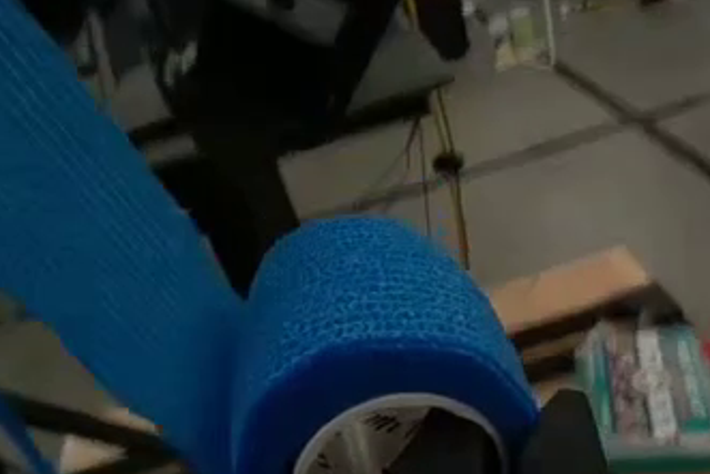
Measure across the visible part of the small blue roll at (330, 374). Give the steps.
Actual span: about 4.3 cm
Edges: (231, 419), (490, 304)
Span in pixels = sqrt((490 - 231)^2 + (419 - 304)^2) = 283 px
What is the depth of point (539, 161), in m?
2.864
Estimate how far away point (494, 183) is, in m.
2.827
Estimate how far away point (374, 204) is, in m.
2.832
